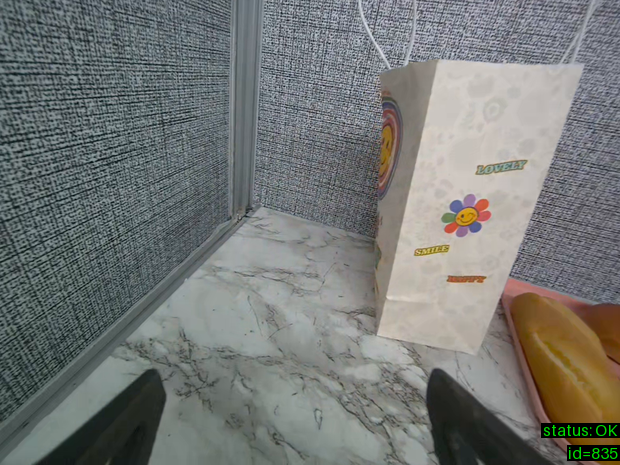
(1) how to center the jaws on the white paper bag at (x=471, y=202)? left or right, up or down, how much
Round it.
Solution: I'd say 17 cm right and 0 cm up.
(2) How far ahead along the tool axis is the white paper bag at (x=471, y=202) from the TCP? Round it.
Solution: 17 cm forward.
